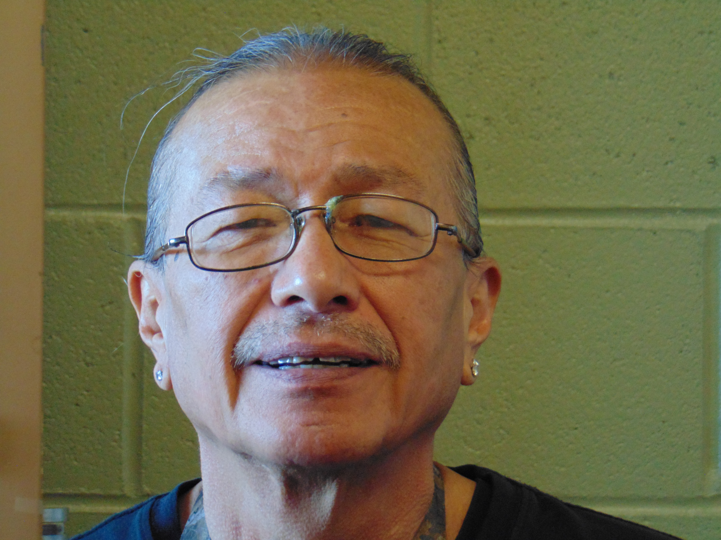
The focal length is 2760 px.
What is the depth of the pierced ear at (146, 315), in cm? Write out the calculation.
Edge pixels: (138, 260), (164, 390)
Actual size ≈ 6.9 cm
Size in pixels = √((164 - 138)² + (390 - 260)²) = 133 px
Depth = focal length × actual size / size in pixels = 2760 × 6.9 / 133 = 143.2 cm
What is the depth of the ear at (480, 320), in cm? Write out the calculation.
Edge pixels: (484, 257), (471, 384)
Actual size ≈ 6.7 cm
Size in pixels = √((484 - 471)² + (384 - 257)²) = 128 px
Depth = focal length × actual size / size in pixels = 2760 × 6.7 / 128 = 144.5 cm
